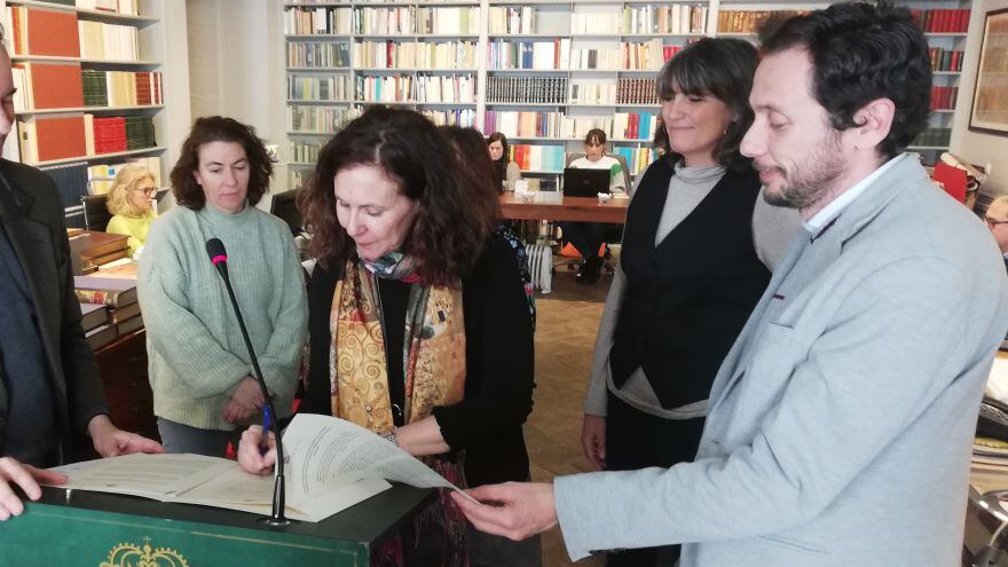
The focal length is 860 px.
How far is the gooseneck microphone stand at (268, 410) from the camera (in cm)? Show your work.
Opposite edges: (217, 237), (283, 522)
True size ≈ 36.5 cm
Size in pixels = √((283 - 217)² + (522 - 237)²) = 293 px
Depth = focal length · true size / size in pixels = 860 · 36.5 / 293 = 107.1 cm
